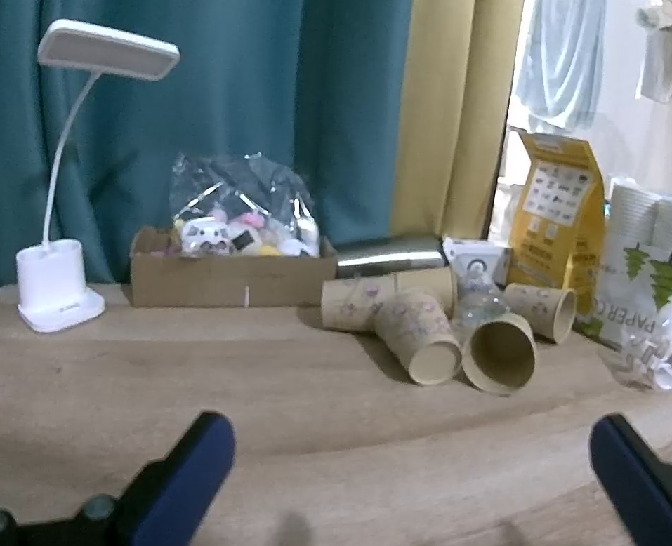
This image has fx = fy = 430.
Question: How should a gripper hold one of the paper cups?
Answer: Gently, to avoid crushing it

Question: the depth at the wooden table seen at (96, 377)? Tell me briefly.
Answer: Depth: 33.9 cm.

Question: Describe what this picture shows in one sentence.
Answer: A wooden table in front of curtains holds a desk lamp, a cardboard box with a clear plastic bag of small toys, and a cluster of tipped-over paper cups beside a yellow package, with gripper jaws in the foreground.

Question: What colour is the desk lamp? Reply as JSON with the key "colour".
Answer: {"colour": "white"}

